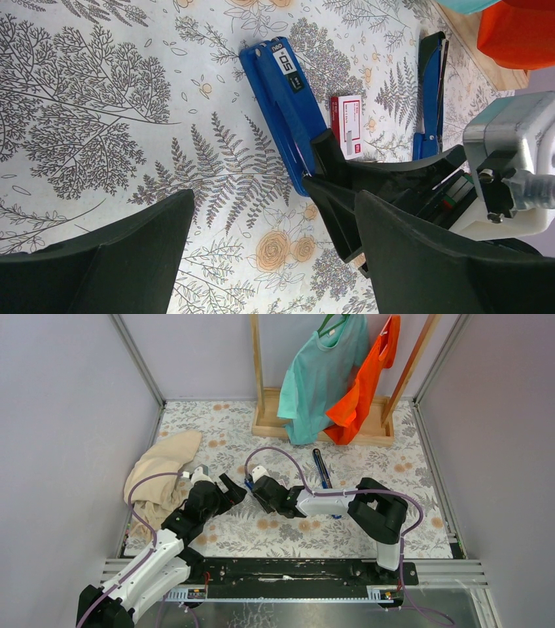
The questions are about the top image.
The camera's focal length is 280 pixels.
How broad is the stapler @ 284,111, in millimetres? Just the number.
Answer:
46
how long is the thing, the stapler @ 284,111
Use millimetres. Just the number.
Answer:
112
